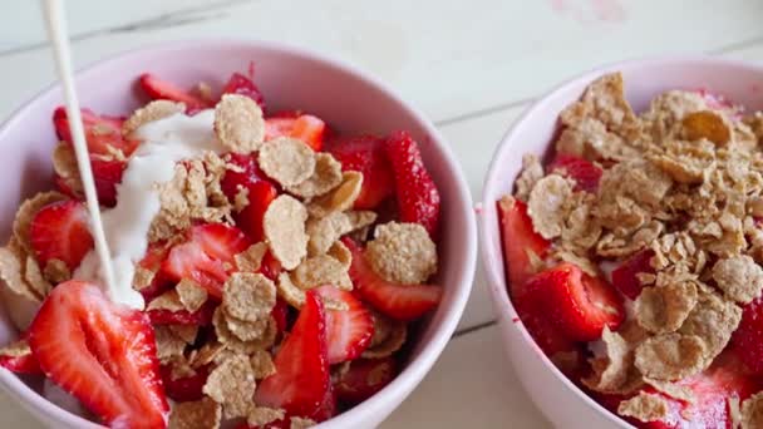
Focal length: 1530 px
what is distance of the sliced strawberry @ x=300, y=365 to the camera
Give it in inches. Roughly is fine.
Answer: 17 in
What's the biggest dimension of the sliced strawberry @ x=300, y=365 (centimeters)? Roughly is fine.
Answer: 3 cm
